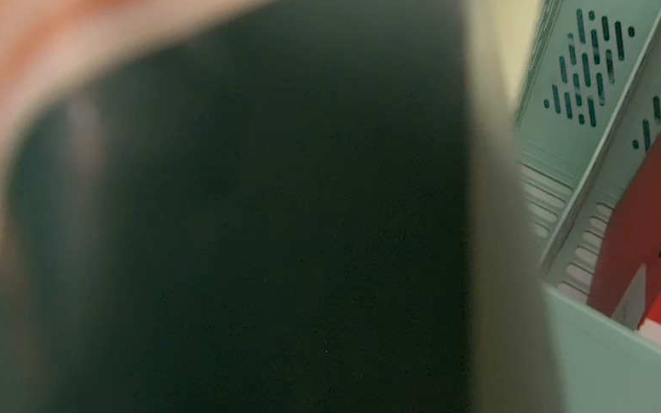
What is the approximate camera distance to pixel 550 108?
0.484 m

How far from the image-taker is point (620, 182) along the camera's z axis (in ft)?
1.551

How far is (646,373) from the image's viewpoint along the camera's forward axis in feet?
0.807

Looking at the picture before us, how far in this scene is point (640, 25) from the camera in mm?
419

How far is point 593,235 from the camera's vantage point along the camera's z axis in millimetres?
455

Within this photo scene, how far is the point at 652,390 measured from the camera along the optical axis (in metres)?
0.247

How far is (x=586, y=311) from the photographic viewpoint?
25.5 cm
